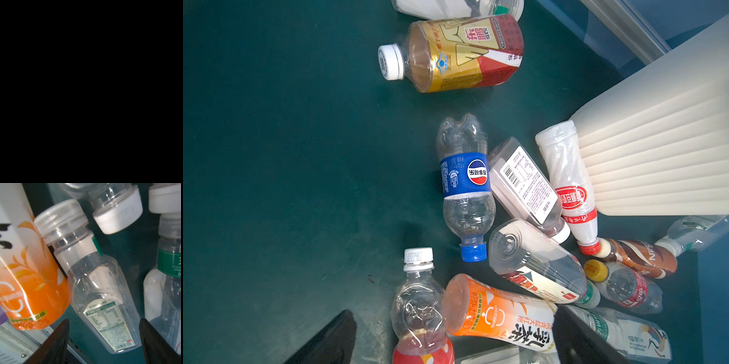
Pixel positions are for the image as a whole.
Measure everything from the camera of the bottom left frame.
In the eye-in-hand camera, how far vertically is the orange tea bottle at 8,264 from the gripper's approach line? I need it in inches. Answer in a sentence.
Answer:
In the wrist view, the vertical jog that puts the tool tip in line with the orange tea bottle at 8,264 is 2.3 in up.
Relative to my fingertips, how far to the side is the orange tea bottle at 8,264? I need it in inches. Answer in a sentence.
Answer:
Measured left/right from the fingertips, the orange tea bottle at 8,264 sits 2.4 in to the left.
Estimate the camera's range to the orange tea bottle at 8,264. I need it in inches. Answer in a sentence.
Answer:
The depth of the orange tea bottle at 8,264 is 2.6 in.
